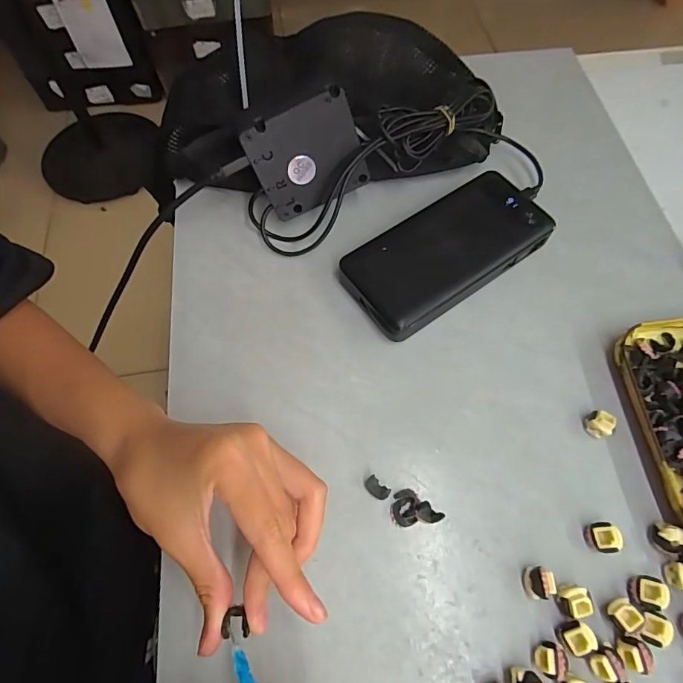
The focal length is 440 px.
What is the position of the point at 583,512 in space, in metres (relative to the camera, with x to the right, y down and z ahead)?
(0.147, 0.104, 0.269)

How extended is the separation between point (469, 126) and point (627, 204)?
15.1 centimetres

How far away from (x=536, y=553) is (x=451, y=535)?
0.162 ft

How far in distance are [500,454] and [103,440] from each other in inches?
9.35

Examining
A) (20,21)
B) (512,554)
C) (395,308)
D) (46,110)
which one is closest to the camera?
(512,554)

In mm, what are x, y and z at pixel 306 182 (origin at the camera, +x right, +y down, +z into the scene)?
(-26, -117, 326)

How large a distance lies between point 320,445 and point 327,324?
0.088 m

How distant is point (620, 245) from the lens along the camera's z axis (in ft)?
1.182

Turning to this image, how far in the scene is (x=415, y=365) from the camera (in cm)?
31.1

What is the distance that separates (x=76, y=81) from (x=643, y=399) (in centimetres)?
180.5

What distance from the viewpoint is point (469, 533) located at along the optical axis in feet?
0.867

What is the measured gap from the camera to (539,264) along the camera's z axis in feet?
1.134

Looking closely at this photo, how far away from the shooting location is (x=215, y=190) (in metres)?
0.374

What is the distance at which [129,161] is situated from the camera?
1415mm

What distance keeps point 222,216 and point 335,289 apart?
11.6 cm

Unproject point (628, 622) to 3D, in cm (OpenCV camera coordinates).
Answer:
(15.1, 14.8, 23.4)

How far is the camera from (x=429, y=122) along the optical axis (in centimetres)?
34.6

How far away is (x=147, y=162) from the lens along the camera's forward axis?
1.410 m

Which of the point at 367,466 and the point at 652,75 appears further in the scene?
the point at 652,75

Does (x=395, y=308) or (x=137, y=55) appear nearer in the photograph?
(x=395, y=308)

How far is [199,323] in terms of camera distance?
0.321 metres

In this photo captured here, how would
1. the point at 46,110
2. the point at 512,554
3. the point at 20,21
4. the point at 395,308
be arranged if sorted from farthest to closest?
the point at 46,110
the point at 20,21
the point at 395,308
the point at 512,554

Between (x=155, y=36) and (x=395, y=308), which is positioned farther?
(x=155, y=36)
